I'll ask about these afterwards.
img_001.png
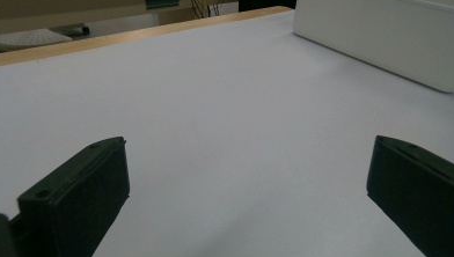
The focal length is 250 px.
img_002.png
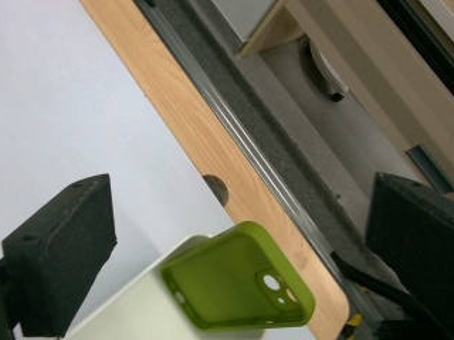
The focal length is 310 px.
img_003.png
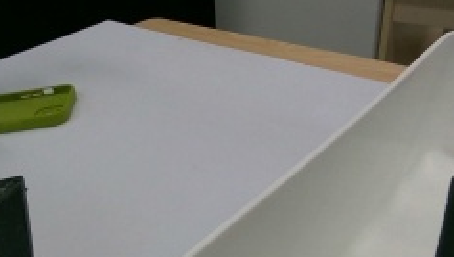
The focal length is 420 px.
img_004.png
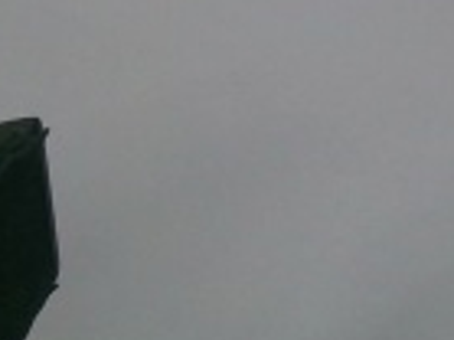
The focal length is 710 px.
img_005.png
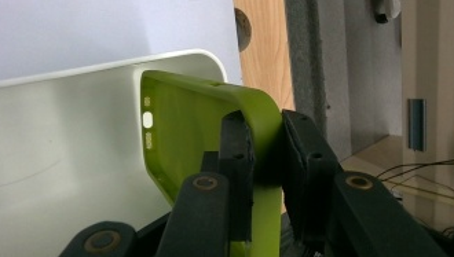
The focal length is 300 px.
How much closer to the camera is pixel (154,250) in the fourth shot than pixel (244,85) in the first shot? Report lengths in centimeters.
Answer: 13 centimeters
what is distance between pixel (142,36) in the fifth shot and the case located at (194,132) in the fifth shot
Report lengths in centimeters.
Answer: roughly 12 centimeters
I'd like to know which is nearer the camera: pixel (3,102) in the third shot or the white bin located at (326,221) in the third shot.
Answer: the white bin located at (326,221) in the third shot
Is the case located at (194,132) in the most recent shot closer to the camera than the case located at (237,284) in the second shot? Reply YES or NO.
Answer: YES
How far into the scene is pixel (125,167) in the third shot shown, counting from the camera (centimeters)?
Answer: roughly 34 centimeters
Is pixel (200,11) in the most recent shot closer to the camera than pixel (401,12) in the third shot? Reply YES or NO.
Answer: YES
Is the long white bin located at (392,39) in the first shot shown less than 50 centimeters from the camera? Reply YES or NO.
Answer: YES
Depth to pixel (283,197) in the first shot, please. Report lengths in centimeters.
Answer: roughly 18 centimeters
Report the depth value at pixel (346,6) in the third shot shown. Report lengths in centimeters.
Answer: roughly 155 centimeters
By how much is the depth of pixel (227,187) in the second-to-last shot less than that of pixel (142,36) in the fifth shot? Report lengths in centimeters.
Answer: 7 centimeters
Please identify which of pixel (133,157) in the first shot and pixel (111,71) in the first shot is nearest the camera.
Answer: pixel (133,157) in the first shot
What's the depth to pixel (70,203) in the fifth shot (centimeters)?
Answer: roughly 23 centimeters
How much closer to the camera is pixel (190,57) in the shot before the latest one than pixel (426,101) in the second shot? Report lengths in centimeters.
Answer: 89 centimeters
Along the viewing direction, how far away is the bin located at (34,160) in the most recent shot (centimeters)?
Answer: roughly 22 centimeters
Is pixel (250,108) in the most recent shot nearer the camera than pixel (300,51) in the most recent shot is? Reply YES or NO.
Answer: YES
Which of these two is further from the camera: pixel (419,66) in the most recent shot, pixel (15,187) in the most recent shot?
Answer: pixel (419,66) in the most recent shot
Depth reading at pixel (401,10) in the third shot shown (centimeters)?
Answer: roughly 147 centimeters
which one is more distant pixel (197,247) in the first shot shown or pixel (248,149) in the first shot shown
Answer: pixel (248,149) in the first shot shown
